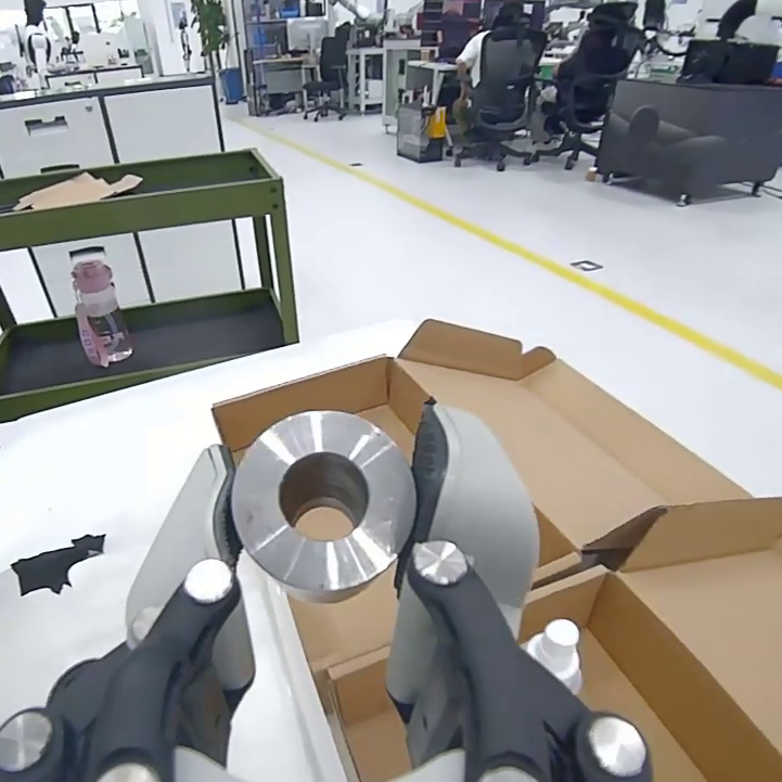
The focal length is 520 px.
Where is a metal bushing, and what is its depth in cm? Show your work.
Location: (333, 459)
Endpoints: (259, 436), (389, 566)
Size in pixels = sqrt((389 - 259)^2 + (566 - 436)^2) = 184 px
True size: about 3.9 cm
Distance = focal length * true size / size in pixels = 520 * 3.9 / 184 = 11.0 cm
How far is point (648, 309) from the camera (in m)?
2.026
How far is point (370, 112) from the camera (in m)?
5.577
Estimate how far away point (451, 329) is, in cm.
59.8
